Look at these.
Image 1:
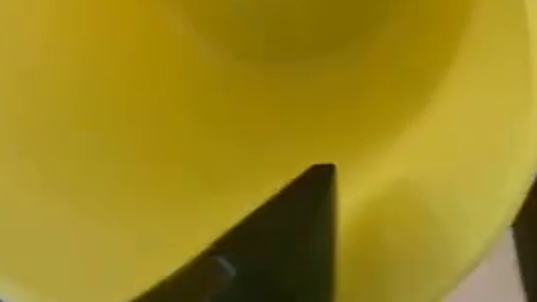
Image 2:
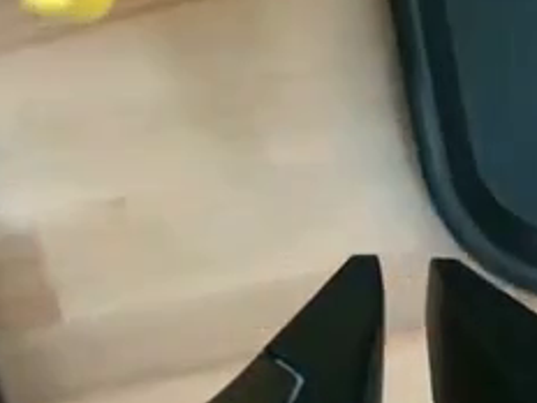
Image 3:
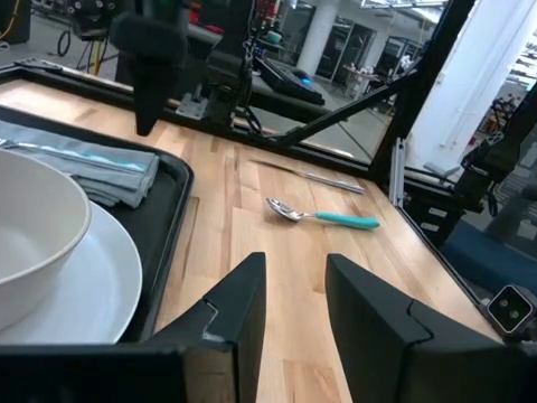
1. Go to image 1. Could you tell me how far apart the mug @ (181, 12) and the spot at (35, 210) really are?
around 2.5 in
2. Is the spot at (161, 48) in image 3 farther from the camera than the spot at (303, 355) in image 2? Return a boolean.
true
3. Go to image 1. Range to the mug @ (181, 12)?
around 6.4 in
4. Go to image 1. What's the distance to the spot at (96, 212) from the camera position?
around 5.0 in
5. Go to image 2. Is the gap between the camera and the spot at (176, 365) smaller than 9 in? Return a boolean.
false
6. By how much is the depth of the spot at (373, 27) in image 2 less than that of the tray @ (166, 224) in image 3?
4.4 in
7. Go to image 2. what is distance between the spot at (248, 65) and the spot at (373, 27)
around 1.9 in
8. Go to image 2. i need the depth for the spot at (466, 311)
around 3.3 in
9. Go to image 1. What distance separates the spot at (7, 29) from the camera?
around 4.8 in
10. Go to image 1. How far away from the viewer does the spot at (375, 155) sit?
around 5.3 in
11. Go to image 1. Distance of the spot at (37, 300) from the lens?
around 4.3 in
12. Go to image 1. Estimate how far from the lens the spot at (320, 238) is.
around 3.5 in
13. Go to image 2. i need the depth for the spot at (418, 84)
around 10.3 in
